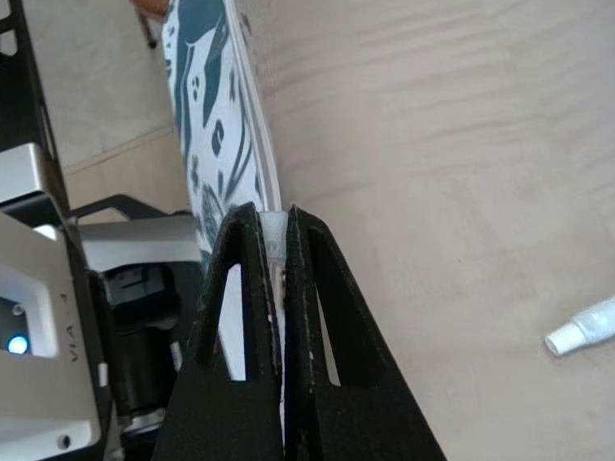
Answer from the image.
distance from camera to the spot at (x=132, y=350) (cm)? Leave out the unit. 82.2
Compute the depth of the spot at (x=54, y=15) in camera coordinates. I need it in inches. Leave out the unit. 54.1
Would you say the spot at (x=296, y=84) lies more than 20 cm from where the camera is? yes
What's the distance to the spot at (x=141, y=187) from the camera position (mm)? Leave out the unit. 1168
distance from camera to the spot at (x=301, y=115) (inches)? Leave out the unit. 11.1
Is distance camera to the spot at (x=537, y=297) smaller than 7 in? no
